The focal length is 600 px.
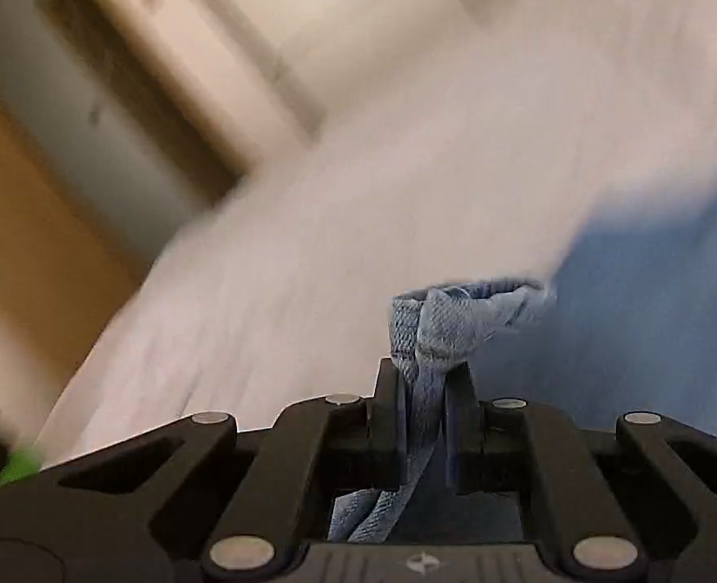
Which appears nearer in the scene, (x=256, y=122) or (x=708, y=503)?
(x=708, y=503)

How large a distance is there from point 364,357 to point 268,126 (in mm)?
1968

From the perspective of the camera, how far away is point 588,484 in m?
0.071

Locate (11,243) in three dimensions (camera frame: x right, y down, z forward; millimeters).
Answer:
(-1423, -159, 2222)

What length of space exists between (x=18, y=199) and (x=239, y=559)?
2.760 meters

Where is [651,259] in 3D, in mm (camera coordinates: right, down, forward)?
(142, -14, 276)

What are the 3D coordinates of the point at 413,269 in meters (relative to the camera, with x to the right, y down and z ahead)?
(0.048, -0.019, 0.544)

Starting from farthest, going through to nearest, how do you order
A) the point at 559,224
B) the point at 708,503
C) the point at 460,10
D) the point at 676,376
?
1. the point at 460,10
2. the point at 559,224
3. the point at 676,376
4. the point at 708,503

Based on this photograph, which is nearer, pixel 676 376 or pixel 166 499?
pixel 166 499

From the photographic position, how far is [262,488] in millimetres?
73

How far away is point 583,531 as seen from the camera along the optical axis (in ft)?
0.201

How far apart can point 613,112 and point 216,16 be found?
6.690 ft

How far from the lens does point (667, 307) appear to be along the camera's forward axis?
0.794ft

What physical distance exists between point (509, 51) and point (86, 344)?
205.8 cm

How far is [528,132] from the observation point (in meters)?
0.582

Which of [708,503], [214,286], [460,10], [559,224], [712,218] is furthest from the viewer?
[460,10]

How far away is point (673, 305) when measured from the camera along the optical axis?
0.787 ft

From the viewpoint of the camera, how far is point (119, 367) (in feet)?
2.843

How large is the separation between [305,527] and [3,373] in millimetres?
2354

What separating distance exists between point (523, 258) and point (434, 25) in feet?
6.261

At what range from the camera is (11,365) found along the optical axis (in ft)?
6.706

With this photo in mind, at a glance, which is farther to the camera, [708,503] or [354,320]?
[354,320]

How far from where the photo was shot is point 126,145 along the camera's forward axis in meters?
3.544
